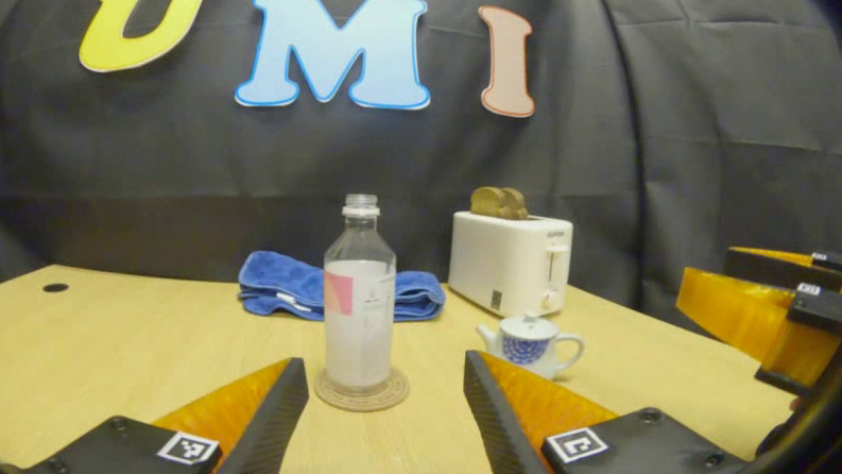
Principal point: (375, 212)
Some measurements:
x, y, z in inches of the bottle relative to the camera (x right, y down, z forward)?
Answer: (-0.5, 1.5, 10.5)
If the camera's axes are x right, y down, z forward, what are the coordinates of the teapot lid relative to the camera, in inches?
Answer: (6.0, 4.9, 11.6)
